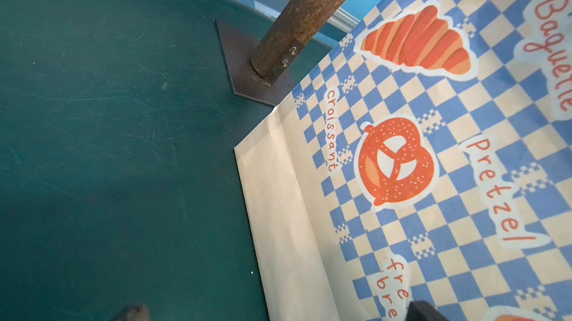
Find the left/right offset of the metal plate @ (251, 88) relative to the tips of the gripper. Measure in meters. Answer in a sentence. Measured left/right from the fingertips, the metal plate @ (251, 88) sits 0.038 m left.
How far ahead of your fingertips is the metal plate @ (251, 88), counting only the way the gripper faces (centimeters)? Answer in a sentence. The fingertips would draw level with the metal plate @ (251, 88) after a forward move of 30.2 cm.
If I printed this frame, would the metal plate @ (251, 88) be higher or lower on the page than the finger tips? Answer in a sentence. The metal plate @ (251, 88) is higher in the frame.
